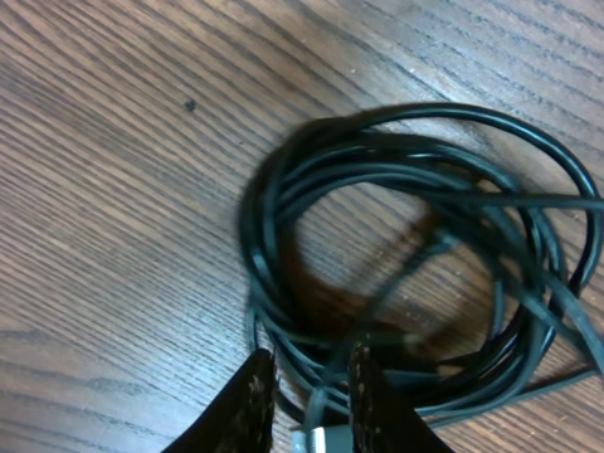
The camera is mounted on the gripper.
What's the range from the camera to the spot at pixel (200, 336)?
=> The spot at pixel (200, 336) sits 16.5 centimeters from the camera.
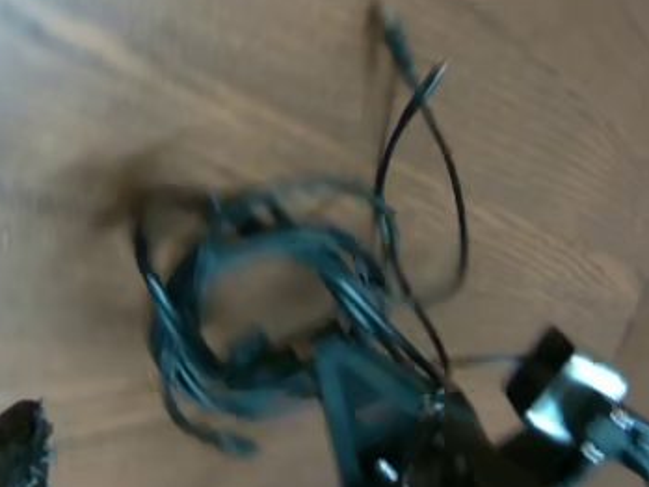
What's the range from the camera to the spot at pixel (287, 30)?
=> The spot at pixel (287, 30) sits 30.3 centimeters from the camera.
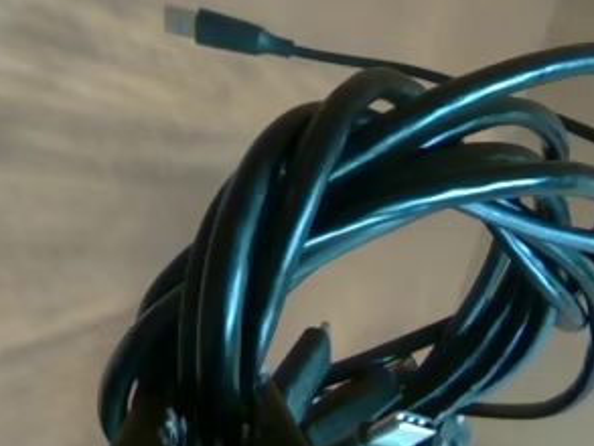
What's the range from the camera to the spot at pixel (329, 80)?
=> The spot at pixel (329, 80) sits 48.9 centimeters from the camera.
